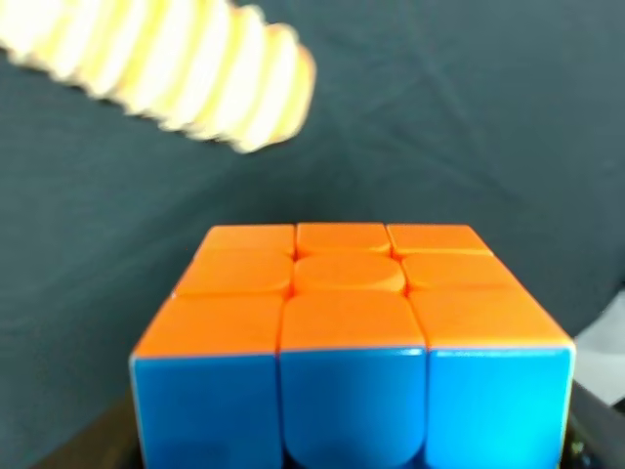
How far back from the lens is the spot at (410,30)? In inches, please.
~11.5 inches
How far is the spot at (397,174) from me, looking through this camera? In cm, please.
~28.5 centimetres
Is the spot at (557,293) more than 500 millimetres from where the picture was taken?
no
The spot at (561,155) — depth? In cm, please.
~33.5 centimetres
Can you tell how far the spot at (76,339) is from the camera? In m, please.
~0.229 metres
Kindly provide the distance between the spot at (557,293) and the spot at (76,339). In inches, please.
~9.6 inches
